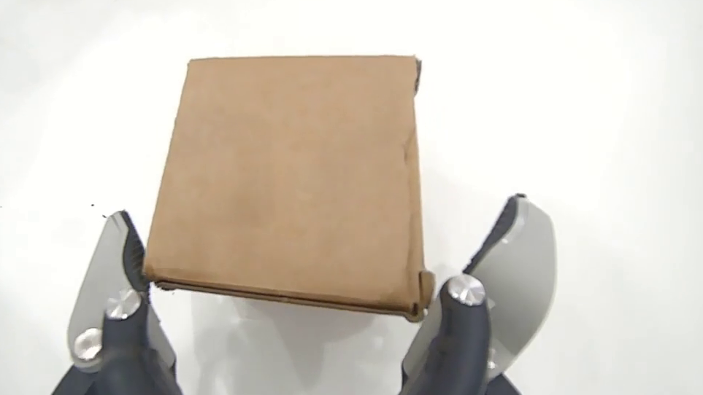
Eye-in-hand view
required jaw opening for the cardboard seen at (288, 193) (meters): 0.08
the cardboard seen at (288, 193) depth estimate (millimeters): 102
